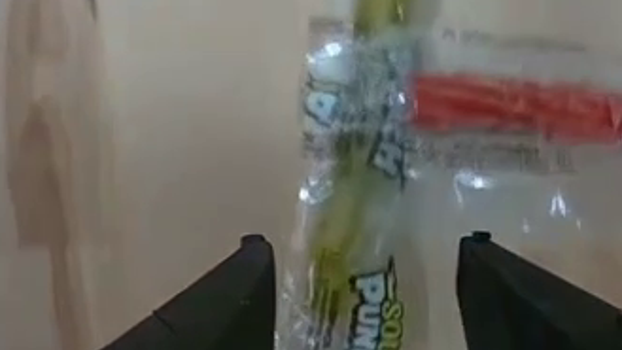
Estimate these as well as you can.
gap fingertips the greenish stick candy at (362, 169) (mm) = 33
